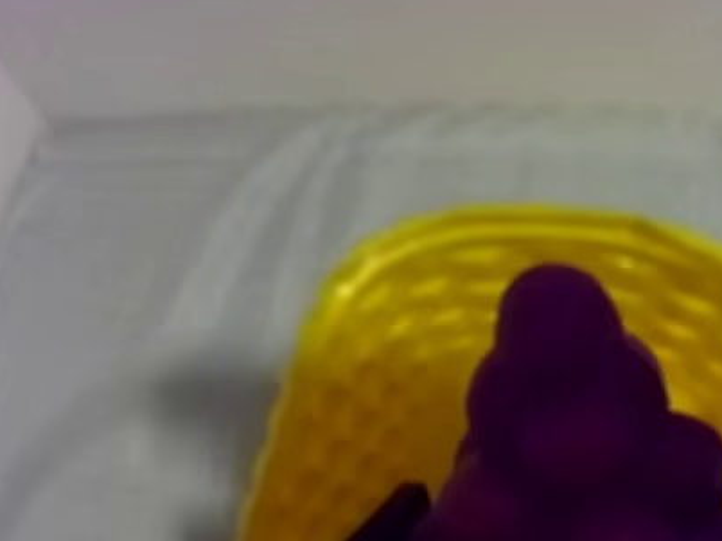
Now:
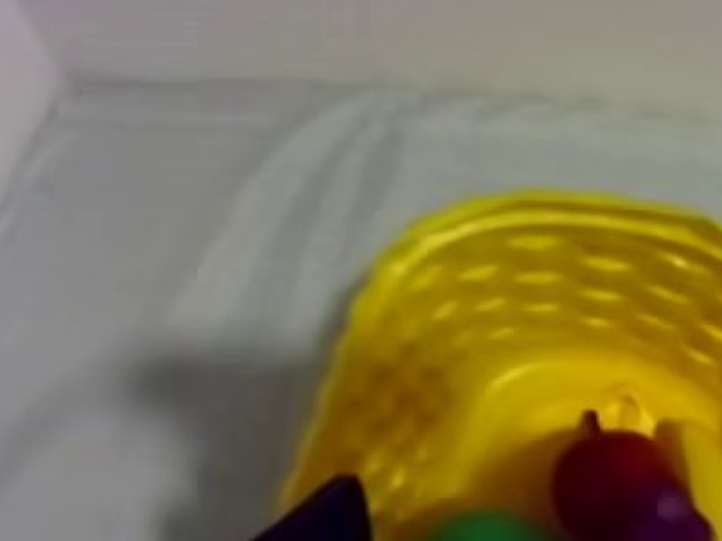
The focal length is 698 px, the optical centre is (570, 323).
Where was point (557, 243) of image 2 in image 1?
[502, 254]
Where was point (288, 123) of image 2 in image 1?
[256, 151]
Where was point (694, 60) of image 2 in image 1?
[643, 56]
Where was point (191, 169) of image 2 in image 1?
[167, 203]
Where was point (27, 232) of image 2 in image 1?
[17, 275]
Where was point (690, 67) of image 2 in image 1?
[640, 64]
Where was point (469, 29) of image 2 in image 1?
[419, 46]
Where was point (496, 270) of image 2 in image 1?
[446, 284]
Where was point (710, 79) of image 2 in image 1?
[661, 75]
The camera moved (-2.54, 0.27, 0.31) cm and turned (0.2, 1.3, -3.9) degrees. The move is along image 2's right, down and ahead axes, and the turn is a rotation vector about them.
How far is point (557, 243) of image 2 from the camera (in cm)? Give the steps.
In image 1: (502, 254)
Lens distortion: small
With the camera's turn undone = (502, 254) rotated by (-0.2, -1.3, 3.9) degrees = (491, 251)
Disparity in x = 491 - 557 = -66 px
Pixels from centre = 491 - 570 = -79 px
Depth = (focal length × move right - pixels from centre × move ahead) / disparity = (698 × (-2.54) - (-79) × 0.31) / (-66) = (-1772.92 - (-24.49)) / (-66) = -1748.43 / (-66) = 26.5 cm
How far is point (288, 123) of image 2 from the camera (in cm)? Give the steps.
In image 1: (256, 151)
Lens distortion: too large to triangulate
Estimated depth ≈ 39.0 cm
